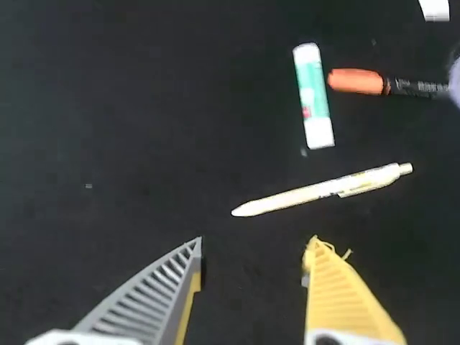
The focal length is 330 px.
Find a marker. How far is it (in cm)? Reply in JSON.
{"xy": [381, 84], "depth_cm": 26.1}
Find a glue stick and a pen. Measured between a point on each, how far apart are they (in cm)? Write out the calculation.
Glue stick: at (313, 95), depth ≈ 26.5 cm
Pen: at (323, 190), depth ≈ 26.9 cm
Offset across the image ≈ 7.8 cm
Depth offset = 26.9 - 26.5 = 0.4 cm
Total distance = sqrt(offset across the image^2 + depth offset^2) = sqrt(7.8^2 + 0.4^2) = 7.8 cm
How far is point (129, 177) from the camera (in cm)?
28.3
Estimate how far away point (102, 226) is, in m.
0.29
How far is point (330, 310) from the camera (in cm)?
7.8
